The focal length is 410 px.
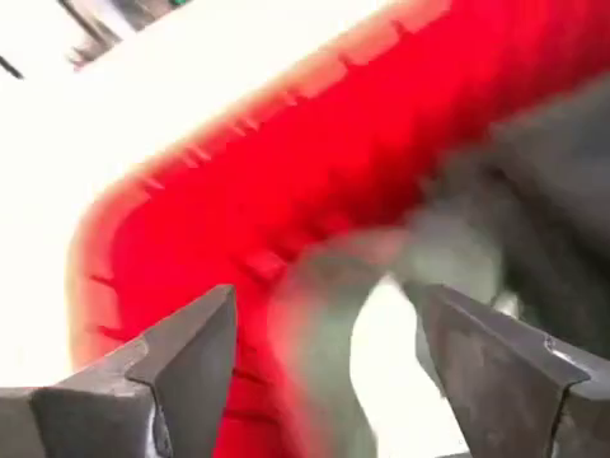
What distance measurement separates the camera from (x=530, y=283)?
181 mm

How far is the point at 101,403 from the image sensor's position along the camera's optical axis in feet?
0.147

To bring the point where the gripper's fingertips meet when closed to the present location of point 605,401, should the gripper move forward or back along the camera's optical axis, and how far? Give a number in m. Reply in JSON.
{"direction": "back", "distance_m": 0.058}

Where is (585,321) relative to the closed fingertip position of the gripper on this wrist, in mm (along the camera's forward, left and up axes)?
(56, -105, -17)

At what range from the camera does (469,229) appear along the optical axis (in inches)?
7.86

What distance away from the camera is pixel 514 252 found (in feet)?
0.613

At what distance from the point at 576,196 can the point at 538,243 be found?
0.081ft

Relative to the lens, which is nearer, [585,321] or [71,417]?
[71,417]

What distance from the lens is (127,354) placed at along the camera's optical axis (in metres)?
0.067

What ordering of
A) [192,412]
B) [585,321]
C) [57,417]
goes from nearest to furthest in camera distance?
[57,417] → [192,412] → [585,321]

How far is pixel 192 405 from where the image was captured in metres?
0.073

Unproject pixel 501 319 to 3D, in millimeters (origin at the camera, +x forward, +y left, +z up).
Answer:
(83, -39, -18)

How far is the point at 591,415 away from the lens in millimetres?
54

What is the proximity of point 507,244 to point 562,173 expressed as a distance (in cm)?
3.7

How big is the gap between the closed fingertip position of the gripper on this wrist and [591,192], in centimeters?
12.8

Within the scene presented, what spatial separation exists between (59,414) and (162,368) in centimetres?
2.4

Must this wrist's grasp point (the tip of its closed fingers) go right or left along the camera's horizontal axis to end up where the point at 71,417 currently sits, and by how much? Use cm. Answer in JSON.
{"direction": "left", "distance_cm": 2.9}

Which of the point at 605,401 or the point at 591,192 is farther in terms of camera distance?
the point at 591,192

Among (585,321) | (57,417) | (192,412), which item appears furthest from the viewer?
(585,321)

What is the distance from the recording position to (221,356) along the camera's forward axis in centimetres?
8.9

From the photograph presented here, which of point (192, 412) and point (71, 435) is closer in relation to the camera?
point (71, 435)

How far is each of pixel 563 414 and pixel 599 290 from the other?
0.134m

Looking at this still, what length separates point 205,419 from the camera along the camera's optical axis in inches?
3.13

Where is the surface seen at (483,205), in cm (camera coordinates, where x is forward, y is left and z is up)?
(20.0, -8.6, 1.1)

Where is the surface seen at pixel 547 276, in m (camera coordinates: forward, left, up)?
(0.177, -0.102, -0.020)
